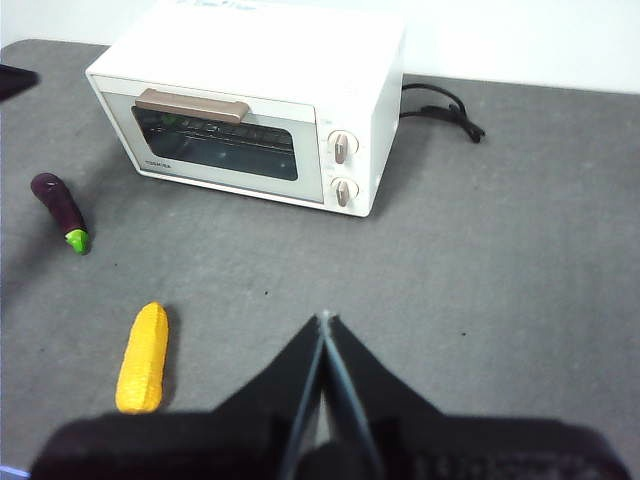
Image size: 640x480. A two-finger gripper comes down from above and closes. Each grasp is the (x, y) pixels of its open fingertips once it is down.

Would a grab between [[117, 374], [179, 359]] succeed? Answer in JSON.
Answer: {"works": true}

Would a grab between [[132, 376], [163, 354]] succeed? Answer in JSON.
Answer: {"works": false, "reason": "too_narrow"}

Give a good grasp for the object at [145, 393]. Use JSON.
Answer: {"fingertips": [[114, 387], [179, 344]]}

